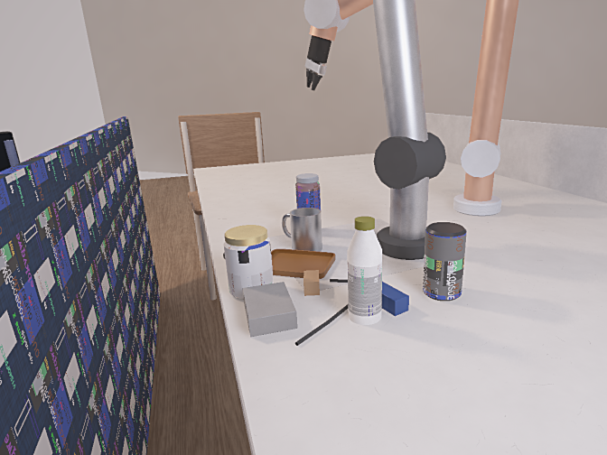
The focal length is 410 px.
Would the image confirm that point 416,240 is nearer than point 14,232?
No

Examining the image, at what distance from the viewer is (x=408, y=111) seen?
2.570 feet

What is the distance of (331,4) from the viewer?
110.8 cm

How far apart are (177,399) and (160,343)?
0.371 m

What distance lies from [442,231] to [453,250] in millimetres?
36

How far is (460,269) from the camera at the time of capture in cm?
65.9

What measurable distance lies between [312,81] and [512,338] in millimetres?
929

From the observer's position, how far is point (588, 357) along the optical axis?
515 mm

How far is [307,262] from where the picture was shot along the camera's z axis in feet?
2.809

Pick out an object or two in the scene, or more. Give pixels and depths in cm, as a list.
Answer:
- can (443, 261): 65.0 cm
- bottle (364, 273): 59.7 cm
- block (311, 283): 71.6 cm

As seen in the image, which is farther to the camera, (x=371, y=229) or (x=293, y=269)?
(x=293, y=269)

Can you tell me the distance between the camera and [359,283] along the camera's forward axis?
1.980 feet

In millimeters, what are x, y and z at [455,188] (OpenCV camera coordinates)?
(535, -138, 1404)

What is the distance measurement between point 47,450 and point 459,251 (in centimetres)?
63.5

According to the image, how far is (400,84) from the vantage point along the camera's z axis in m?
0.775

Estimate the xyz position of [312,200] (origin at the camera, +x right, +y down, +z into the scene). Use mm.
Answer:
(24, -64, 994)

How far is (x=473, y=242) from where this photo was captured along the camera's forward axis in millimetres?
918
